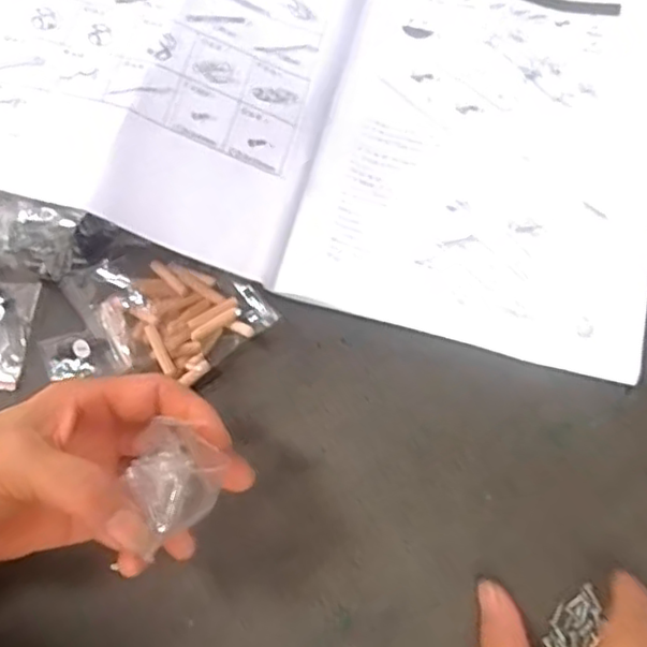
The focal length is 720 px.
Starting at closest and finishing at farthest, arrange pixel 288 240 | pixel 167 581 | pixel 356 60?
pixel 167 581 → pixel 288 240 → pixel 356 60

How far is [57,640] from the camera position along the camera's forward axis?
1.139 feet

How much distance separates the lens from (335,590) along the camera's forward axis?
363 millimetres

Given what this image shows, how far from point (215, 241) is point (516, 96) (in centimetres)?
21.9

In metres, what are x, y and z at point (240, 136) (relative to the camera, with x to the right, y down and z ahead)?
(-0.046, -0.104, 0.396)

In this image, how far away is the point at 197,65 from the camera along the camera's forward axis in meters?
0.40

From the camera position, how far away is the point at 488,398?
39.5cm

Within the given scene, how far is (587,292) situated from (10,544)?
1.058ft

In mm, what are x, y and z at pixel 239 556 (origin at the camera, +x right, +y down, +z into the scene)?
(-43, 117, 365)

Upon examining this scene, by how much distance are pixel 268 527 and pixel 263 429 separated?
1.94 inches

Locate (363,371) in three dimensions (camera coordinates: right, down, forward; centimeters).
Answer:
(2.1, 2.6, 39.5)

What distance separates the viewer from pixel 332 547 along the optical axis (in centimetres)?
36.8

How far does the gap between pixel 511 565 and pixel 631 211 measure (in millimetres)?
212

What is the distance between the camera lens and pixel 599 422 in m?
0.40

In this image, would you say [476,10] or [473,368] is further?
[476,10]

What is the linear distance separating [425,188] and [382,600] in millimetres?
227

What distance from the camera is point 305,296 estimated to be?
1.295ft

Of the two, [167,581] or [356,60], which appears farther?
[356,60]

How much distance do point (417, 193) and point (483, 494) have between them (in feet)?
0.56

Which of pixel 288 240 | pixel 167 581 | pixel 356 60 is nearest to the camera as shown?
pixel 167 581

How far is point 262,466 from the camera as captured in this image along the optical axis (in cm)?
37.7

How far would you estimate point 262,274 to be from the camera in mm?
387
